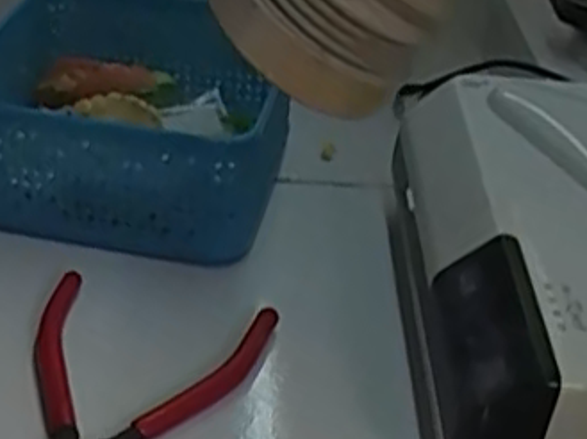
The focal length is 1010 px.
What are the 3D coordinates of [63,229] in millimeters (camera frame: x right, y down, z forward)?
(-95, 4, 420)

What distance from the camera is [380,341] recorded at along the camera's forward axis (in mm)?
464

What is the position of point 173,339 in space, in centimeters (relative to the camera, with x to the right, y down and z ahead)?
(-4.9, 5.0, 41.4)

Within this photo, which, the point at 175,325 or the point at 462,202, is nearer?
the point at 462,202

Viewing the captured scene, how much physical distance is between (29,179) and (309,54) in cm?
19.1

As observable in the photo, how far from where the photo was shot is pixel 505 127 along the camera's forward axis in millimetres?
387

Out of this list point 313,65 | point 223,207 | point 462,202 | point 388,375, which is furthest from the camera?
point 388,375

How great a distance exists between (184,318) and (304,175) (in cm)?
10.9

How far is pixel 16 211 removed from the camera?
0.418 meters

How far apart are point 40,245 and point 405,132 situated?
15.8cm

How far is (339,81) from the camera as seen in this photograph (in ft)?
0.854

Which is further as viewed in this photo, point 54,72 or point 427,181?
point 54,72

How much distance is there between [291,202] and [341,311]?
5.8cm

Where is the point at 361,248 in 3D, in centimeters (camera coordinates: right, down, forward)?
(3.2, 1.4, 47.3)

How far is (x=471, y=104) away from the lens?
40.4cm

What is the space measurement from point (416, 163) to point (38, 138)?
0.148m

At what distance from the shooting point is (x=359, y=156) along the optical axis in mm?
495

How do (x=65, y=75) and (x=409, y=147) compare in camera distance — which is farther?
(x=65, y=75)

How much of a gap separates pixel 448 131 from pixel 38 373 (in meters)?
0.179

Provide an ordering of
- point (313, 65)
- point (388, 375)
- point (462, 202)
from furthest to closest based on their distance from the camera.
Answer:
point (388, 375), point (462, 202), point (313, 65)

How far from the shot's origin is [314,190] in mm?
485

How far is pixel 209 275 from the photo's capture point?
41.8 cm

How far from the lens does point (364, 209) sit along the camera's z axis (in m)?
0.478
